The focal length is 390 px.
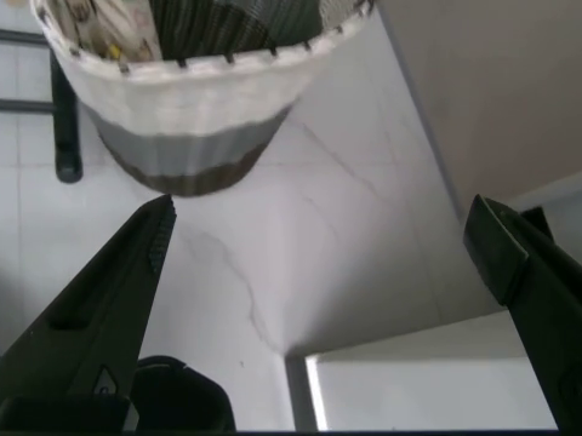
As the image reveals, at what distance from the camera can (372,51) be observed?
112.5 cm

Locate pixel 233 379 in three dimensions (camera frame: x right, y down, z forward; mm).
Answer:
(-103, 288, 697)

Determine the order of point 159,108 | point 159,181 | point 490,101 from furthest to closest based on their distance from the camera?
1. point 490,101
2. point 159,181
3. point 159,108

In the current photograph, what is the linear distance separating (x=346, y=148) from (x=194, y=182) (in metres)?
0.448

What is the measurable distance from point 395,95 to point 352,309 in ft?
2.060

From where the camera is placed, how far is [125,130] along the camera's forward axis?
0.440m

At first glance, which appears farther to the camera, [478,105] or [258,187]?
[478,105]

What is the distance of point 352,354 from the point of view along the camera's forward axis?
621mm

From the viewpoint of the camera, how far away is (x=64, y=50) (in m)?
0.305

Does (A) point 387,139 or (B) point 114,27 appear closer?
(B) point 114,27

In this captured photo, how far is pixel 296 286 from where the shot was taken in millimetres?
801

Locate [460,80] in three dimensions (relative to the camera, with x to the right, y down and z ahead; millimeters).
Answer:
(440, -359, 1015)

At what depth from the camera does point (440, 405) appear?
1.344ft

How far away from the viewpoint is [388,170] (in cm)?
100.6

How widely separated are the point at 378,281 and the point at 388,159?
327mm

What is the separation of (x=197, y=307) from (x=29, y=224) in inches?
12.03

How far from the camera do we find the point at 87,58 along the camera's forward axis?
306 millimetres

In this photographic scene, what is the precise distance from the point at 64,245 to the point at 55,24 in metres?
0.441

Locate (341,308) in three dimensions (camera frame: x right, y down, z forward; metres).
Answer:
(0.106, 0.191, 0.831)

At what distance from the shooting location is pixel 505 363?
33.9 cm

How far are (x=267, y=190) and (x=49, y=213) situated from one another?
0.403 m

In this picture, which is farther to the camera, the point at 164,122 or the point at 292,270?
the point at 292,270

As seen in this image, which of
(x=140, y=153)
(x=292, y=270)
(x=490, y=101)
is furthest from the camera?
(x=490, y=101)
